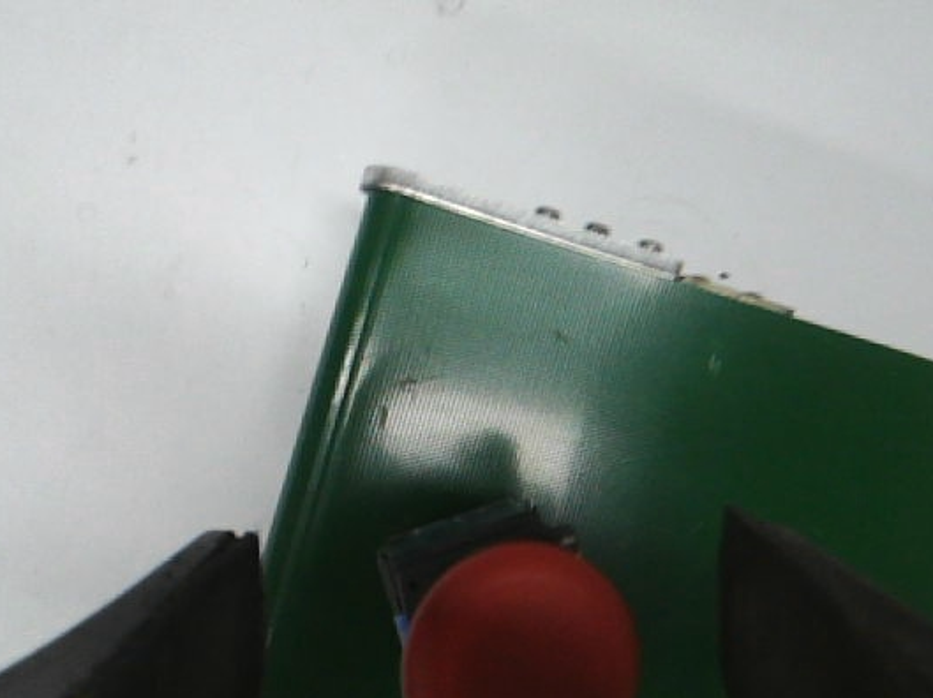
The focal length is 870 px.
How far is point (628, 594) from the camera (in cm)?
21.9
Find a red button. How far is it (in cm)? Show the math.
Location: (521, 660)
Endpoints: (410, 637), (633, 696)
Apparent span = √((633 − 410)² + (696 − 637)²) = 231 px
Physical span ≈ 3.5 cm
Depth = focal length × physical span / apparent span = 870 × 3.5 / 231 = 13.2 cm
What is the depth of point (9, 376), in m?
0.259
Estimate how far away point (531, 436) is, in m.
0.215
